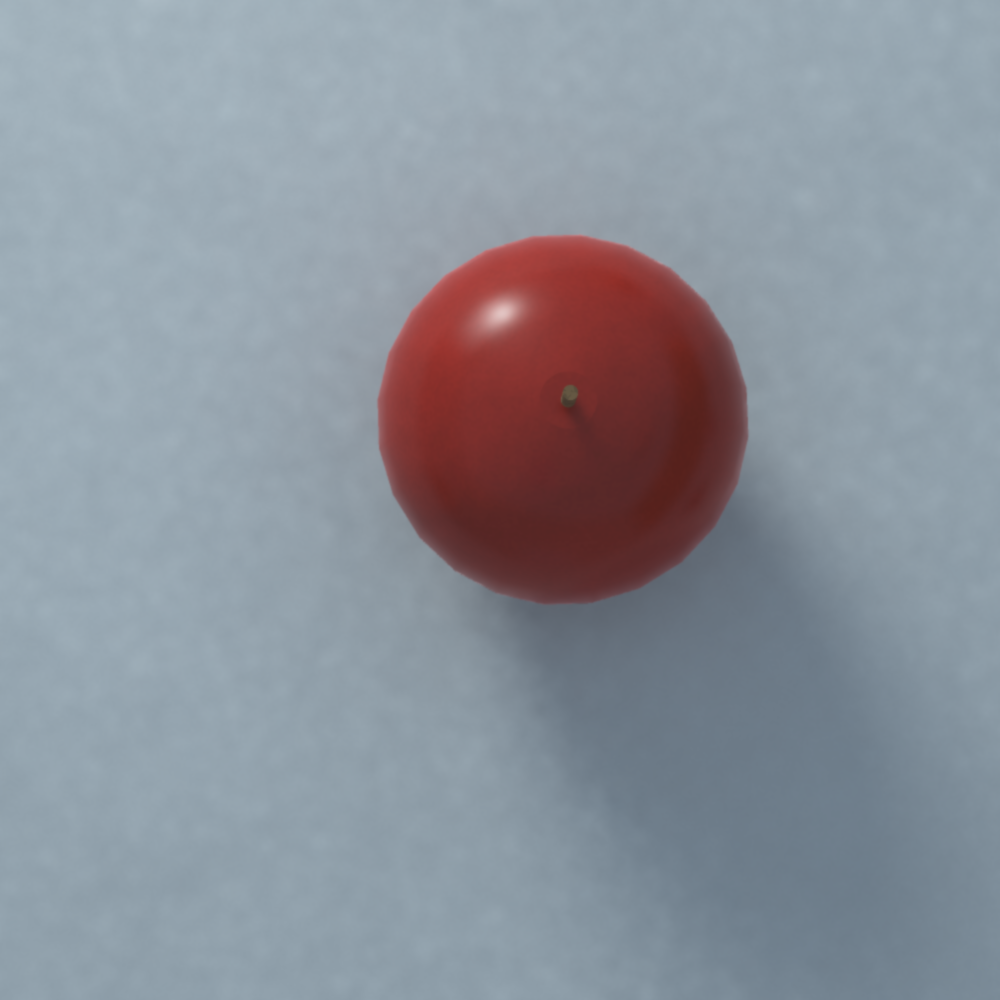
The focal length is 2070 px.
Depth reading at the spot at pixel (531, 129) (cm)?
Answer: 41.5 cm
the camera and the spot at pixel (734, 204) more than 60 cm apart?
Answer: nope
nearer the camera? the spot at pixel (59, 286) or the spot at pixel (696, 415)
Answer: the spot at pixel (696, 415)
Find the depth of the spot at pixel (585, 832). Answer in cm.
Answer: 40.5 cm
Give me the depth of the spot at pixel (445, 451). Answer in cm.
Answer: 35.4 cm
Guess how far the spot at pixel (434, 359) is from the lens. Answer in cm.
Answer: 35.7 cm
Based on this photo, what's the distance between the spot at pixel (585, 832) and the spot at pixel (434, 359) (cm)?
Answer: 10.5 cm
